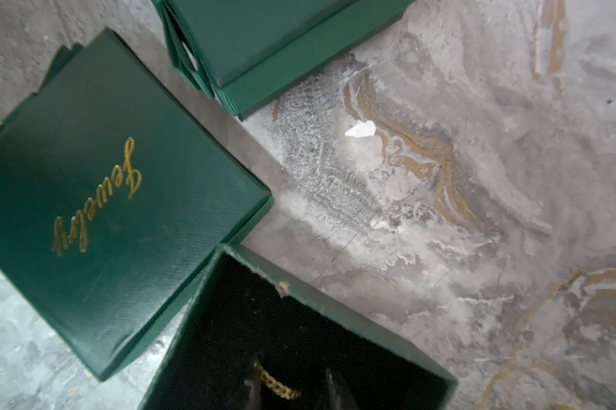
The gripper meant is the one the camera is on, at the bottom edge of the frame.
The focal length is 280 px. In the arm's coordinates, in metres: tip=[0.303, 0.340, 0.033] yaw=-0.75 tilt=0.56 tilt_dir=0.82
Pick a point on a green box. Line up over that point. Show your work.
Green box: at (258, 34)
Where the gripper would land: (297, 366)
Error right in the picture ≈ -0.013 m
Error up in the picture ≈ 0.103 m
Picture right, in the arm's axes = (cos(yaw), sin(yaw)) = (cos(-0.75), sin(-0.75)) = (0.732, -0.682)
Picture up, in the arm's axes = (-sin(yaw), cos(yaw)) = (0.682, 0.732)
Move = error right · picture right + error up · picture up = -0.013 · (0.732, -0.682) + 0.103 · (0.682, 0.732) = (0.061, 0.084) m
New position = tip + move = (0.303, 0.340) + (0.061, 0.084) = (0.364, 0.424) m
Distance to move = √(0.061² + 0.084²) = 0.104 m
Already lined up (within 0.02 m)? 0.104 ≥ 0.02, so no
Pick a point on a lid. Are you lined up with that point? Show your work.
Lid: at (100, 195)
Where the gripper would land: (297, 366)
Error right in the picture ≈ -0.069 m
Error up in the picture ≈ 0.061 m
Picture right, in the arm's axes = (cos(yaw), sin(yaw)) = (cos(-0.75), sin(-0.75)) = (0.732, -0.682)
Picture up, in the arm's axes = (-sin(yaw), cos(yaw)) = (0.682, 0.732)
Move = error right · picture right + error up · picture up = -0.069 · (0.732, -0.682) + 0.061 · (0.682, 0.732) = (-0.009, 0.092) m
New position = tip + move = (0.303, 0.340) + (-0.009, 0.092) = (0.294, 0.432) m
Distance to move = √((-0.009)² + 0.092²) = 0.092 m
Lined up (within 0.02 m)? 0.092 ≥ 0.02, so no
